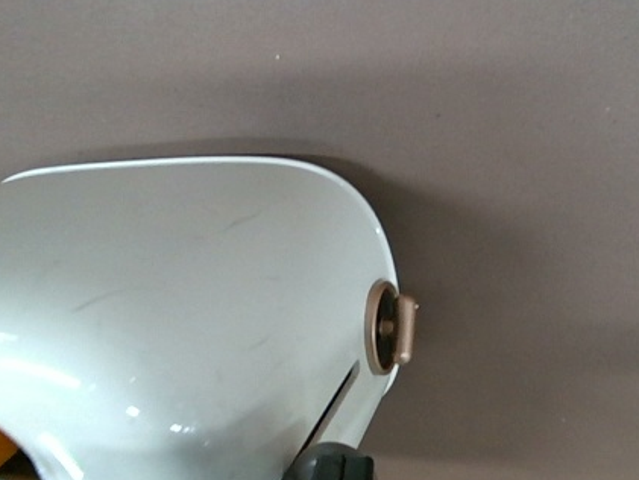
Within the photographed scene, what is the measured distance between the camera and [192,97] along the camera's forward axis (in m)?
0.293

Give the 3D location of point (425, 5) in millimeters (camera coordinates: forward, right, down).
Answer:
(237, 43, -94)

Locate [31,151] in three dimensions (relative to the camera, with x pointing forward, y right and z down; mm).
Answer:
(343, -157, -48)

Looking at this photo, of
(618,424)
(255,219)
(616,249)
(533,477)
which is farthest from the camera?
(533,477)

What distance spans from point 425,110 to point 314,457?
0.154m

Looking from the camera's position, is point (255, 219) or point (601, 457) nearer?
point (255, 219)

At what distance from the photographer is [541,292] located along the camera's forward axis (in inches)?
10.20

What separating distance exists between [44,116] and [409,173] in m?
0.199

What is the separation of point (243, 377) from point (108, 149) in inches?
8.01

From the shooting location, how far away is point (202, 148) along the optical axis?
300 millimetres

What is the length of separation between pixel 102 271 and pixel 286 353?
0.057 metres

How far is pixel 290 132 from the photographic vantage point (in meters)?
0.279

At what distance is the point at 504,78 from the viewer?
234mm

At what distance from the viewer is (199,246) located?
0.191m

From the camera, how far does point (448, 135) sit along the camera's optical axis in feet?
0.824

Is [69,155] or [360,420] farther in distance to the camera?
[69,155]

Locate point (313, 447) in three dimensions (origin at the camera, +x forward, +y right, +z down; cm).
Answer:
(16.8, -0.2, 6.0)

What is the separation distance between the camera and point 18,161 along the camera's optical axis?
34.9 centimetres

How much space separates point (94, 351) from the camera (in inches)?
5.85

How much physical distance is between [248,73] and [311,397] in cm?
15.8

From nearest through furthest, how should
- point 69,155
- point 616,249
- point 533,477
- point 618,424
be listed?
point 616,249, point 618,424, point 533,477, point 69,155

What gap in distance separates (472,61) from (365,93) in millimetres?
48

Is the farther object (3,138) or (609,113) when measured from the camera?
(3,138)
